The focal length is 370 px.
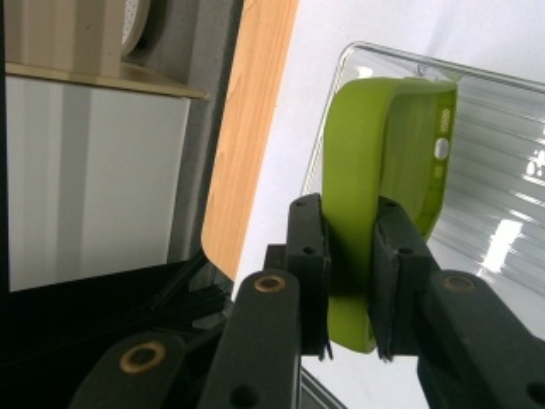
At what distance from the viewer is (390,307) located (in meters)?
0.077

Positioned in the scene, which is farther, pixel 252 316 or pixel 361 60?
pixel 361 60

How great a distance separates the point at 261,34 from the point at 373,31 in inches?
5.28

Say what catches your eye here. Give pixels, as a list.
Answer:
- clear tray (540,171)
- green phone case (378,179)

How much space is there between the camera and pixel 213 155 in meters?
1.527

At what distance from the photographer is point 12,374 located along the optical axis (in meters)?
1.006

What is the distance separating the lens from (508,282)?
19.9 cm

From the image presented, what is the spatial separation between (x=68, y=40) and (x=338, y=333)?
128.2 centimetres

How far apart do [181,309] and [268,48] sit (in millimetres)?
1172

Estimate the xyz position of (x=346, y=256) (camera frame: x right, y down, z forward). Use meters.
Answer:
(0.019, 0.013, 0.092)

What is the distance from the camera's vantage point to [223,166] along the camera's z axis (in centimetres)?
41.0

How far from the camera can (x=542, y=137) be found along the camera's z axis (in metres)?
0.180

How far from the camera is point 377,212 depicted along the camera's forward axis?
89mm

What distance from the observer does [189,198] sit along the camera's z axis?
155.8 cm

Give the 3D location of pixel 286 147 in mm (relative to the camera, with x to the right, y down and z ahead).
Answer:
(13, -49, 318)

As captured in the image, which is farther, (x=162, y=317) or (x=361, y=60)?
(x=162, y=317)

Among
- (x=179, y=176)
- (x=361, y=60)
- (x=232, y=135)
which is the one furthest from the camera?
(x=179, y=176)

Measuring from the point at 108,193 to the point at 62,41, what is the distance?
19.14 inches
